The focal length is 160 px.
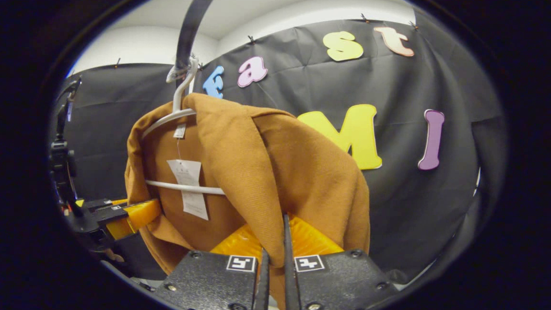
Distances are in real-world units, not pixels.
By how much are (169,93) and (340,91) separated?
44.87 inches

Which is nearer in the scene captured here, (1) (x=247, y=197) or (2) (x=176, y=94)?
(1) (x=247, y=197)

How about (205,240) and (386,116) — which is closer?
(205,240)

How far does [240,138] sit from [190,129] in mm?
91

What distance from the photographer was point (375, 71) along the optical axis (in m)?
0.483

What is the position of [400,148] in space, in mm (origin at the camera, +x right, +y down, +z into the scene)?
(488, -28, 456)

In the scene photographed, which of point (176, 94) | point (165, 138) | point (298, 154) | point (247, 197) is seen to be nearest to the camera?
point (247, 197)

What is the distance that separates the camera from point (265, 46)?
0.741 m

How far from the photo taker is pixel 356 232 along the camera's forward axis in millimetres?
107

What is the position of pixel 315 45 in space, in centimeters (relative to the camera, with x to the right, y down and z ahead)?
(21.3, -66.7, 60.4)

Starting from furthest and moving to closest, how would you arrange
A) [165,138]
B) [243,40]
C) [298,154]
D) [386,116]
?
[243,40]
[386,116]
[165,138]
[298,154]

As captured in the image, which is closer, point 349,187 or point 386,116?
point 349,187

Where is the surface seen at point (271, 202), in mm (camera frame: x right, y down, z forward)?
(-3, 37, 102)

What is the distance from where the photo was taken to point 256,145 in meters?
0.113

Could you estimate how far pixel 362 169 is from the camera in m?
0.532

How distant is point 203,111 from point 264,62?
84.5 cm

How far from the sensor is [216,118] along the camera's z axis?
112 mm

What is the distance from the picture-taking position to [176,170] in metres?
0.164

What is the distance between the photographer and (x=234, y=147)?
0.107m

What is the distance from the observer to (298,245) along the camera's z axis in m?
0.085

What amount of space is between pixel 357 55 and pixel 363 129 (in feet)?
1.434

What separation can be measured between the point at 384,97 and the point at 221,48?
2.267 m

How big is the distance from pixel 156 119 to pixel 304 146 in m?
0.187
